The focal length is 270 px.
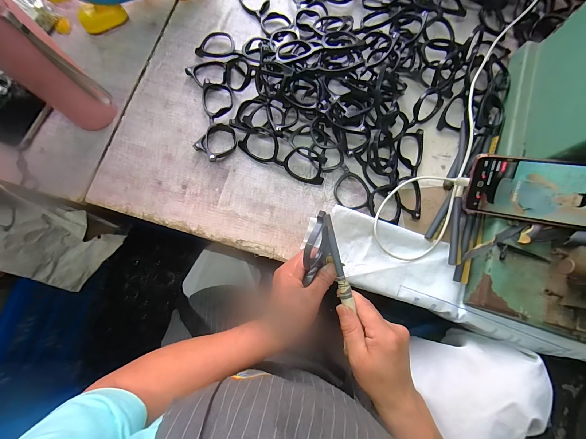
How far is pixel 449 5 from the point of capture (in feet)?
1.561

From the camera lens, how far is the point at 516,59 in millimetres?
436

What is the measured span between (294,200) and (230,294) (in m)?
0.242

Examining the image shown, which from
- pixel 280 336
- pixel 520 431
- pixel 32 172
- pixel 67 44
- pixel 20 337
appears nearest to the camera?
pixel 280 336

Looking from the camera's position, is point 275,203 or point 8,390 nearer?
point 275,203

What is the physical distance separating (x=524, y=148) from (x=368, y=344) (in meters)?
0.353

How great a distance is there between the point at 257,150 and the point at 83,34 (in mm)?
375

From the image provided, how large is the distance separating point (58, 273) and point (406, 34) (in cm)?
95.4

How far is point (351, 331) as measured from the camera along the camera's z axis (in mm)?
284

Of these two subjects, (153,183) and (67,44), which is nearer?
(153,183)

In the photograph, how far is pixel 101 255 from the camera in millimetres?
752

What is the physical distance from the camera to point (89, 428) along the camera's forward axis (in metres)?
0.198

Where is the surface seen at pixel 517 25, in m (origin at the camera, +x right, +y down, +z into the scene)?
(0.381, -0.330, 0.462)

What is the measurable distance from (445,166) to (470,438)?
36.4 cm

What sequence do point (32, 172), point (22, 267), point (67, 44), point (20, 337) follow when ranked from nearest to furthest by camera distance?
point (32, 172) → point (67, 44) → point (22, 267) → point (20, 337)

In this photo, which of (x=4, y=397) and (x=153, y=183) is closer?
(x=153, y=183)

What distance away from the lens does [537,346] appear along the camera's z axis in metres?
0.384

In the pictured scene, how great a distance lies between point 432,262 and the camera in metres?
0.383

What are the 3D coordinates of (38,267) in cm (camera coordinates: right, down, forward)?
(-62.4, 11.8, 66.6)

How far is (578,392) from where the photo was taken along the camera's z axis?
1054mm

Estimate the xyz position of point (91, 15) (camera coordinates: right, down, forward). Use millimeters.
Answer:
(-334, -338, 449)

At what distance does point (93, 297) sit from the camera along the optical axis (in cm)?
93.0

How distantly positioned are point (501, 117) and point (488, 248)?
0.697 feet
